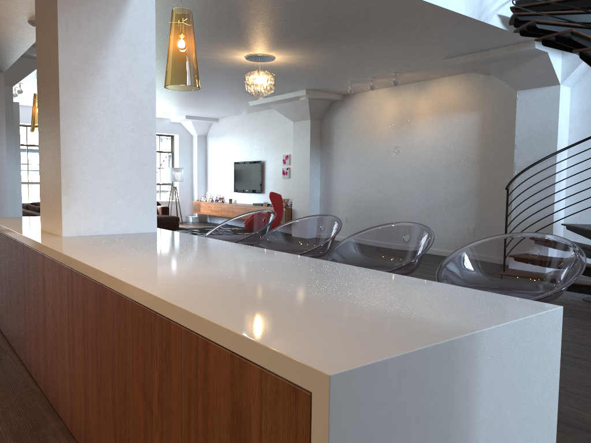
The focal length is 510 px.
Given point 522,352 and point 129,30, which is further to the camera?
point 129,30

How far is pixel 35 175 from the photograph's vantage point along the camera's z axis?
12990mm

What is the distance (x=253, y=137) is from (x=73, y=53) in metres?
10.2

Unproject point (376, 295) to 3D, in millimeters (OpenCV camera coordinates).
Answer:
(249, 230, 1585)

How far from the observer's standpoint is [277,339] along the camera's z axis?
113cm

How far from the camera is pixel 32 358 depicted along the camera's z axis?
10.2 ft

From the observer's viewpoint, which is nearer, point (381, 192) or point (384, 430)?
point (384, 430)

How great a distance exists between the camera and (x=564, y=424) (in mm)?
2591

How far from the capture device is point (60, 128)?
10.0ft

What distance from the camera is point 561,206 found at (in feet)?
23.0

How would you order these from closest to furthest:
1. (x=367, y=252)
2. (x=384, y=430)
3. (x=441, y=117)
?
(x=384, y=430) → (x=367, y=252) → (x=441, y=117)

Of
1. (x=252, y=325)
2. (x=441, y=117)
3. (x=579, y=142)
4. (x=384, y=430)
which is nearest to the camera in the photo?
(x=384, y=430)

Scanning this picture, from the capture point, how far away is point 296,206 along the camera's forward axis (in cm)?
1135

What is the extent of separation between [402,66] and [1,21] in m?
5.46

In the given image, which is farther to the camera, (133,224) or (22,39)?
(22,39)

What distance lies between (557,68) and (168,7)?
494 centimetres

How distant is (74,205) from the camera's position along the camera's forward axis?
3132 millimetres

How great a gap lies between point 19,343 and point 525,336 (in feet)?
10.7

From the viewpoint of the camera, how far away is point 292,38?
6.38 meters

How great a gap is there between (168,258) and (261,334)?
1245 mm

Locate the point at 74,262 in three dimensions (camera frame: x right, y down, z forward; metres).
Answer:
(-0.98, 0.18, 2.26)

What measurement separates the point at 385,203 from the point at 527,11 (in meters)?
4.63

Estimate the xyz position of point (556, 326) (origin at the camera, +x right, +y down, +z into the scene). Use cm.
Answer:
(74, 30, 146)
